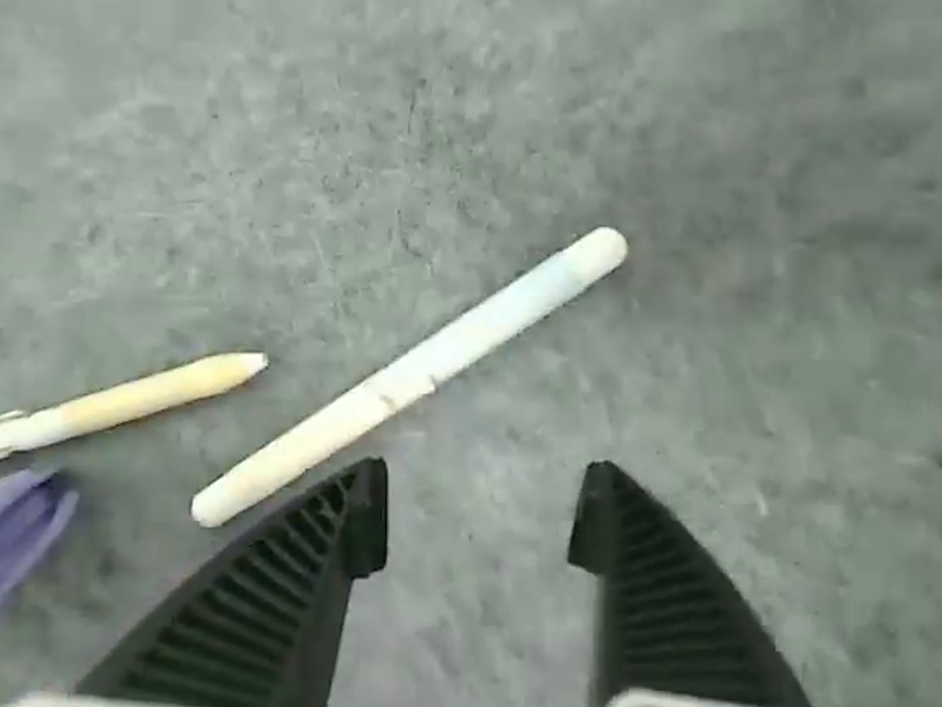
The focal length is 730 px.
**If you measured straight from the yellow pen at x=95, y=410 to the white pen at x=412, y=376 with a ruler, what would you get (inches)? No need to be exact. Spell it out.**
four inches

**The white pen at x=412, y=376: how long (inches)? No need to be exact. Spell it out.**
six inches

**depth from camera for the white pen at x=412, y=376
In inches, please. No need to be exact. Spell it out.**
eight inches

